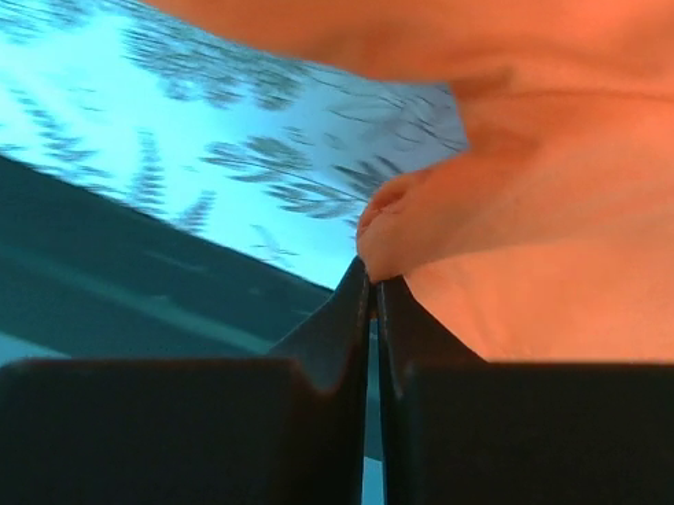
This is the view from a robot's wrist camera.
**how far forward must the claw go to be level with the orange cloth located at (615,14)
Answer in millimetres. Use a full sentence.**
Moving straight along its axis, the tool tip reaches the level of the orange cloth located at (615,14) after 30 millimetres.

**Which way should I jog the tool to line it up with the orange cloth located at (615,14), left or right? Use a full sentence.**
With the gripper as reference, the orange cloth located at (615,14) sits to the right.

